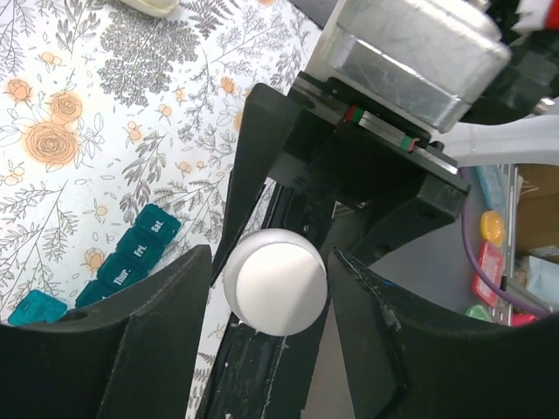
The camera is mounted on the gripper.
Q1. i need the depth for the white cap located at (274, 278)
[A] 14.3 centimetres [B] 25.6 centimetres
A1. A

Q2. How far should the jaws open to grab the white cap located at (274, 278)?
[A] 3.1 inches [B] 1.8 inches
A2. B

